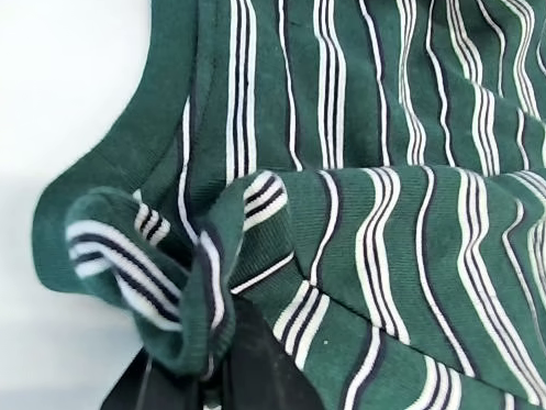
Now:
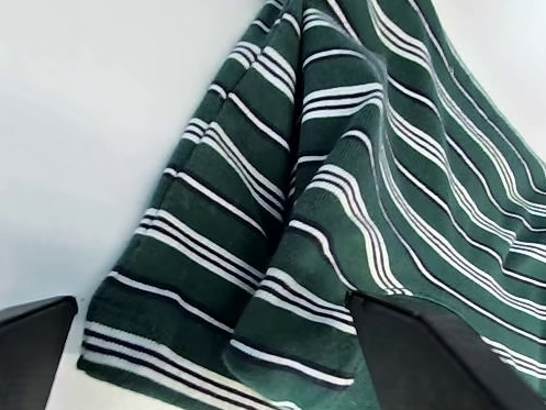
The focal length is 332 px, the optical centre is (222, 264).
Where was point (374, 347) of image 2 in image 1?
on the gripper
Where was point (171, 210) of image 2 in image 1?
moved
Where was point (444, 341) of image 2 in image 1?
on the gripper
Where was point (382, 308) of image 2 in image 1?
on the gripper
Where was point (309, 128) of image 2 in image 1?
moved
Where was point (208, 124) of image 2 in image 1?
moved
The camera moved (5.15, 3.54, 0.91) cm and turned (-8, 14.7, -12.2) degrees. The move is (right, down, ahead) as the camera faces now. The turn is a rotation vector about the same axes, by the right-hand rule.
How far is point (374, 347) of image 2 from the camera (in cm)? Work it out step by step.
Match in image 1: it moves with the camera, so can't triangulate
Estimated depth ≈ 8.5 cm
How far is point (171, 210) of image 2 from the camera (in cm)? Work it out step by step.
Match in image 1: it moved, so can't triangulate
Estimated depth ≈ 11.4 cm
